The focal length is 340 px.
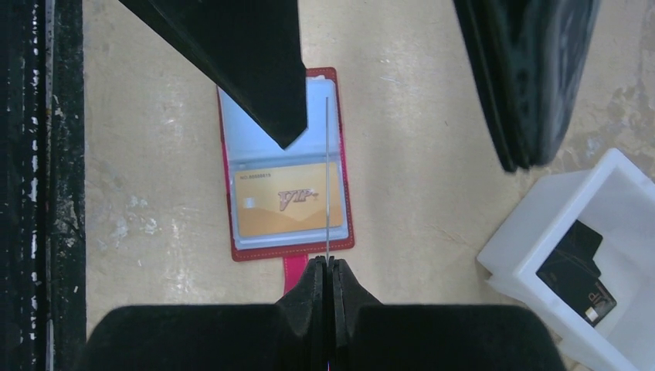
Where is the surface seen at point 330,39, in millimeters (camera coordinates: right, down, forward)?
(-2, -135, 302)

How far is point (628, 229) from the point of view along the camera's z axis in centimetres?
27.9

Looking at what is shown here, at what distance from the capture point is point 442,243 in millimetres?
302

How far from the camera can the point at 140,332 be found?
38mm

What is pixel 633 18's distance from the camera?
0.333m

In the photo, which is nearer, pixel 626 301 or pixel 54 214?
pixel 54 214

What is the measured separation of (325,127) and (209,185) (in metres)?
0.110

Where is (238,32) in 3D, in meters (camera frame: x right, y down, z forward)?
(-0.029, -0.048, 0.102)

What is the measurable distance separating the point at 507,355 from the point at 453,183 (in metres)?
0.288

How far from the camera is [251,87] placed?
108 mm

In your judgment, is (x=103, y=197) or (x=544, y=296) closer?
(x=544, y=296)

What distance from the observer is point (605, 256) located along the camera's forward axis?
310 millimetres

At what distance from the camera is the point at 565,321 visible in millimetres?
226

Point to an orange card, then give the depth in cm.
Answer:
(282, 197), 27.9 cm

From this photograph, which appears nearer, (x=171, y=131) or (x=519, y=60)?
(x=519, y=60)

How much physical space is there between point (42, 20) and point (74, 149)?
112 millimetres

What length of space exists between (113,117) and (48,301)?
160 millimetres

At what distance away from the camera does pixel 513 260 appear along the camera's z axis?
0.806ft
